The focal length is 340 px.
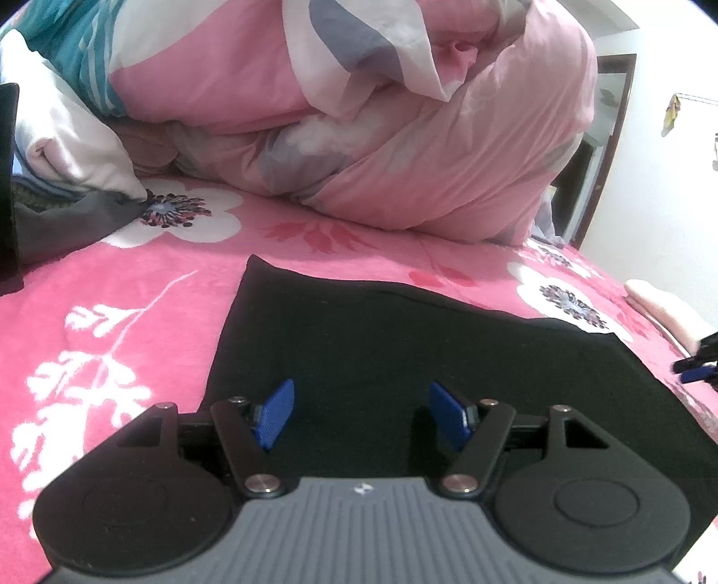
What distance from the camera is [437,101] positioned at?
0.31 metres

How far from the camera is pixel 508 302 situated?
0.39m

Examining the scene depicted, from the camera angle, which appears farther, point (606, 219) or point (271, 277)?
point (606, 219)

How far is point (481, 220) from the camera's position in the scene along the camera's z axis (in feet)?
1.61

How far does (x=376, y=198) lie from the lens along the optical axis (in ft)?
1.32

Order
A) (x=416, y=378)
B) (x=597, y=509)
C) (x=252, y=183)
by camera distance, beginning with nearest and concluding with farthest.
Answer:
1. (x=597, y=509)
2. (x=416, y=378)
3. (x=252, y=183)

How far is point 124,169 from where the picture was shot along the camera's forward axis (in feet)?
1.00

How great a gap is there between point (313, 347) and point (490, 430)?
0.12 m

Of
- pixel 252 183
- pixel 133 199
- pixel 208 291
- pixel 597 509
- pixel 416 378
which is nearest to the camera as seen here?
pixel 597 509

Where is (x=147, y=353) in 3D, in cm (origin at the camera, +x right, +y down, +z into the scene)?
(-11.0, 2.4, 14.7)

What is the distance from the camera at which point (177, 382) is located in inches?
5.52

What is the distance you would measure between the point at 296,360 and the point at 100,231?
225 millimetres

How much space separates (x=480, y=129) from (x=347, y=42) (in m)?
0.17

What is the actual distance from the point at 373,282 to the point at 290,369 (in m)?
0.15

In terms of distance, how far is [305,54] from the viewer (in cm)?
25.6

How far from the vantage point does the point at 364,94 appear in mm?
309

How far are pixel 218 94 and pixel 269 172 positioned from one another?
0.424ft

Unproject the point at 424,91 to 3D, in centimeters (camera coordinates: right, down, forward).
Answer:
(6.4, -21.5, 28.1)

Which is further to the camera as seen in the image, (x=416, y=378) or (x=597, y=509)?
(x=416, y=378)

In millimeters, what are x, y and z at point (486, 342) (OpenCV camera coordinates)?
(99, 28, 248)

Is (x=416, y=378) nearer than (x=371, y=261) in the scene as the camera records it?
Yes

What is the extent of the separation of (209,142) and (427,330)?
0.40 m

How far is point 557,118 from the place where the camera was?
12.73 inches
